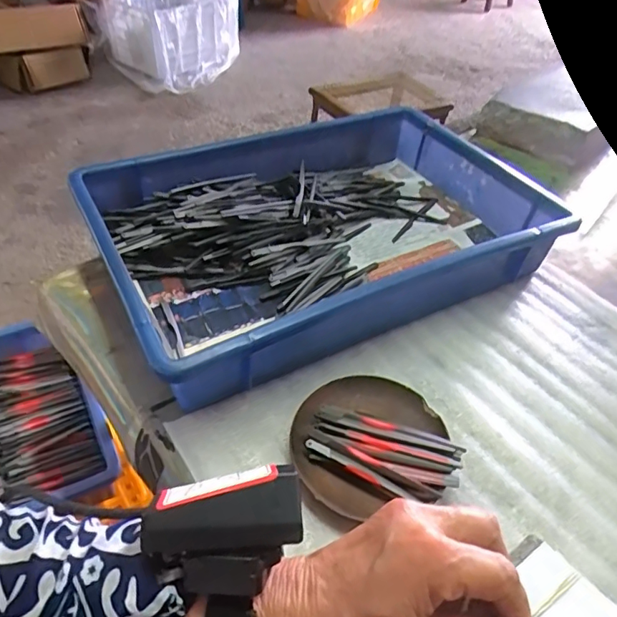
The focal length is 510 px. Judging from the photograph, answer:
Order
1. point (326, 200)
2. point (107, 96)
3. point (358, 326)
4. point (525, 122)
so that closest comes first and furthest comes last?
point (358, 326) < point (326, 200) < point (525, 122) < point (107, 96)

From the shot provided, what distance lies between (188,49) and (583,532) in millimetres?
2238

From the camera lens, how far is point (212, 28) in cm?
212.5

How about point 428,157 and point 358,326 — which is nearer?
point 358,326

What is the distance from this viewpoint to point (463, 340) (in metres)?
0.468

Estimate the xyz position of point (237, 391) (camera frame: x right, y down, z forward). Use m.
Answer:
(-0.057, 0.066, 0.407)

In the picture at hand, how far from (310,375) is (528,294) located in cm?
25.4

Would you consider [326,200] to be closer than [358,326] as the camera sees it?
No

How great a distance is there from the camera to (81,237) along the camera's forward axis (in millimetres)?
1403

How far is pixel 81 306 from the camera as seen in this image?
0.473 meters

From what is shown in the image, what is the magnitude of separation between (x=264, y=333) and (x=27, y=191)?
1.435 metres

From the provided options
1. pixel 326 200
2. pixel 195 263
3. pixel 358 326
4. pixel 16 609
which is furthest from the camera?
pixel 326 200

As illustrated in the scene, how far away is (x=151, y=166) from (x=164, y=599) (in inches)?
16.65

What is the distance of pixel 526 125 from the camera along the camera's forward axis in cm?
74.2

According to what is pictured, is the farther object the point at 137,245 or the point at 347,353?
the point at 137,245

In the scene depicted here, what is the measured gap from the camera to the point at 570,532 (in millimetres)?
351

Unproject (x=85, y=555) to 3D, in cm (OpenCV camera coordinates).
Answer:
(-10.4, 11.4, 23.6)

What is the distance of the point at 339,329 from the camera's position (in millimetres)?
422

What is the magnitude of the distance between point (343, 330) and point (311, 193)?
20.6cm

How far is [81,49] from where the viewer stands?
6.812 ft

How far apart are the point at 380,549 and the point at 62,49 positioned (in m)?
2.325

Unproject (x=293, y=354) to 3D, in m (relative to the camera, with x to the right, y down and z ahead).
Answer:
(-0.012, 0.037, 0.411)

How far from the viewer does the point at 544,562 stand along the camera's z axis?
276 mm
